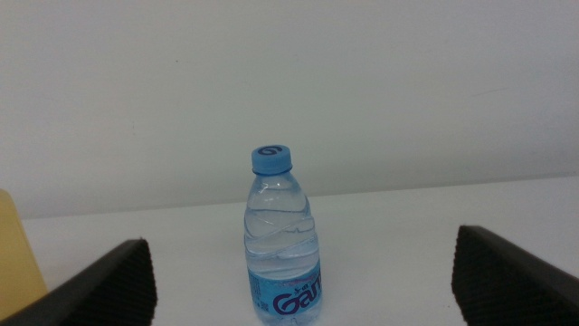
Input: Which one is closer up, the point at [147, 39] or the point at [431, 247]?
Output: The point at [431, 247], it seems.
Input: How far is the point at [147, 137] located from the point at [431, 247], in cm?
Output: 42 cm or so.
Input: What's the depth of the point at [104, 153] in this frame, in cm?
Output: That's 62 cm.
